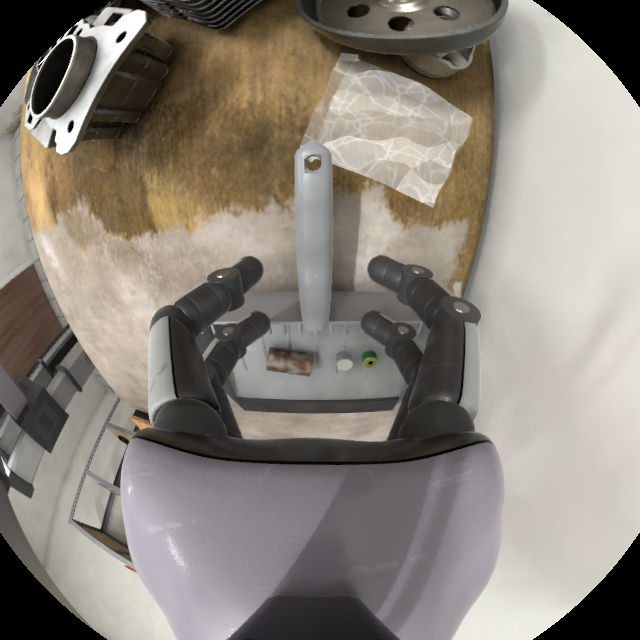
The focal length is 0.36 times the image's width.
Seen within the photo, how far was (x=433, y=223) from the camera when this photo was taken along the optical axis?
0.571 feet

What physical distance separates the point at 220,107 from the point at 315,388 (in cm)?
32.3

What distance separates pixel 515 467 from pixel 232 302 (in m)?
0.24

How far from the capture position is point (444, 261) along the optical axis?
0.20 meters

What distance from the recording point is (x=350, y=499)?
0.02 m

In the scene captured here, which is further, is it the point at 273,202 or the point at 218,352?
the point at 273,202

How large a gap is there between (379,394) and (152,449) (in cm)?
31.4

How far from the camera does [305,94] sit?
0.11 meters

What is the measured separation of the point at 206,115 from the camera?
11.6cm

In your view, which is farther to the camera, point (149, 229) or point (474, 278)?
point (474, 278)

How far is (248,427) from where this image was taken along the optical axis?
382 millimetres

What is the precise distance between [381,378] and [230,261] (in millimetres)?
226

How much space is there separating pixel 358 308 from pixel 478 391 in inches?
5.82

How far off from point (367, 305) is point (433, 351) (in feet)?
0.45

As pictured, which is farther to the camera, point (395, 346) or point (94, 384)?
point (94, 384)

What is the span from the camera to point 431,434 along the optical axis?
0.04 metres

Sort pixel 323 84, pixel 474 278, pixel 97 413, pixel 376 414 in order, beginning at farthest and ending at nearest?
pixel 97 413, pixel 376 414, pixel 474 278, pixel 323 84

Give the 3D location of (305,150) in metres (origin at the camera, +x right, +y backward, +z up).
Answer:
(-0.008, -0.098, 0.089)

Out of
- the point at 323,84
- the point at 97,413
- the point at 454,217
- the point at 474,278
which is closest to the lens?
the point at 323,84

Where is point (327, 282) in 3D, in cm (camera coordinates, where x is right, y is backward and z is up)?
(0.5, -15.1, 2.5)

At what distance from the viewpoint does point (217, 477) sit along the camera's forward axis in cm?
2.7

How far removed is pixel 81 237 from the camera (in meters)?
0.16

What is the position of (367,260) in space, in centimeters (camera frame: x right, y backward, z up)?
(4.2, -19.7, 5.3)
